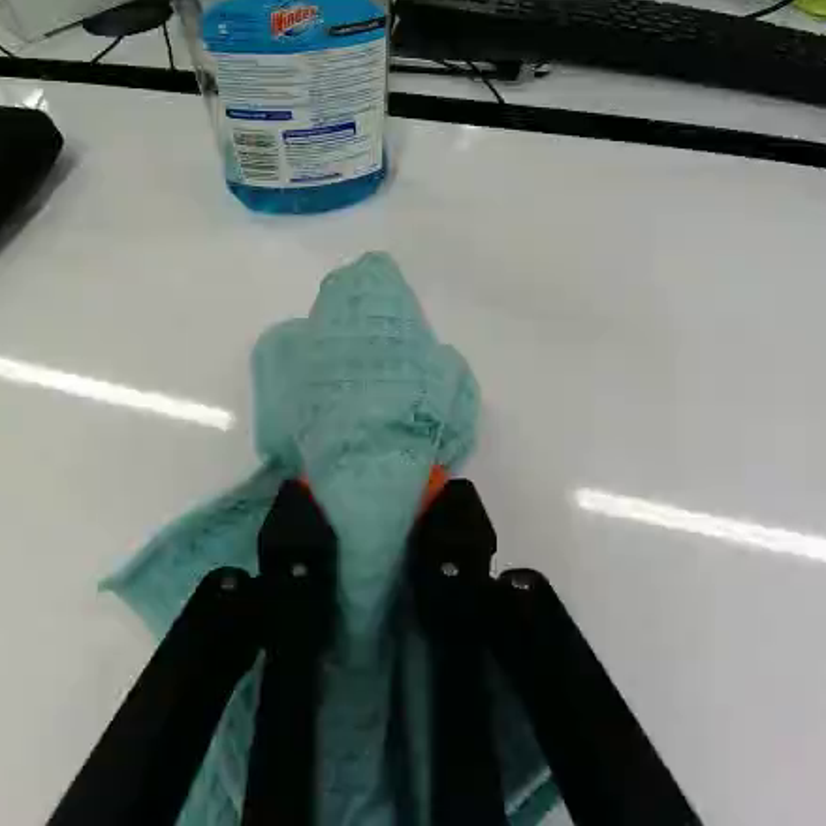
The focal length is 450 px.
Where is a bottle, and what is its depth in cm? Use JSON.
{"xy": [281, 2], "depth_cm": 21.0}
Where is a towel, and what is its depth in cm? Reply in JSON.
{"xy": [364, 403], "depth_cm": 16.2}
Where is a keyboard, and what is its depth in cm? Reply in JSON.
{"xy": [456, 15], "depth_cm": 38.5}
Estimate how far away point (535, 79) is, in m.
0.39
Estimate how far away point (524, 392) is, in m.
0.23
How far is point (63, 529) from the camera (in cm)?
19.8
